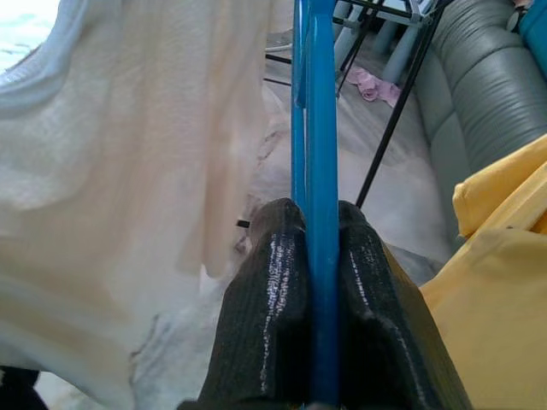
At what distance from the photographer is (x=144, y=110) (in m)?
0.235

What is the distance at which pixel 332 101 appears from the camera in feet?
0.274

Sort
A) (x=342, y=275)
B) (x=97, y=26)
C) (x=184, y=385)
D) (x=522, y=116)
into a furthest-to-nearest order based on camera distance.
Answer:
(x=522, y=116) → (x=184, y=385) → (x=97, y=26) → (x=342, y=275)

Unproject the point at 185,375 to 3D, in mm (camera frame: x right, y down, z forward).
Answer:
(-182, 360, 714)

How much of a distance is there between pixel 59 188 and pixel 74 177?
11mm

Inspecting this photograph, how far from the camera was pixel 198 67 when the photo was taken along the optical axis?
0.250 metres

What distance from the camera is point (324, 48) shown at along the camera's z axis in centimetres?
8.6

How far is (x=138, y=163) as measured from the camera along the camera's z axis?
25.6 cm

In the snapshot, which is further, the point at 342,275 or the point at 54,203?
the point at 54,203

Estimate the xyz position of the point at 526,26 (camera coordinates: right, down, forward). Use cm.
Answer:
(91.8, -63.6, 125.7)

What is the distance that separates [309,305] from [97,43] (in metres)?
0.197

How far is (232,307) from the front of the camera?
61 mm

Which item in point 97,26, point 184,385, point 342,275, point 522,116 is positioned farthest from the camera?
point 522,116

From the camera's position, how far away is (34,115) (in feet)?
0.598

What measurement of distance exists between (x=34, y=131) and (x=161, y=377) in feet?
2.160

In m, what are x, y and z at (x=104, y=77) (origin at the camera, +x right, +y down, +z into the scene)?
(-0.097, -0.072, 0.199)

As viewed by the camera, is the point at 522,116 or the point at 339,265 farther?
the point at 522,116

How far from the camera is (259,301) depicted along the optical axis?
5.9 cm

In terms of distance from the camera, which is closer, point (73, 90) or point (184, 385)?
point (73, 90)

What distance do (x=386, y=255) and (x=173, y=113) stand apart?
217 mm

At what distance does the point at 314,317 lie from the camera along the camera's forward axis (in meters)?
0.065

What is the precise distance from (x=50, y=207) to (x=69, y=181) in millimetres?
19

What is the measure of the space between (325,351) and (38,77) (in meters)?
0.191
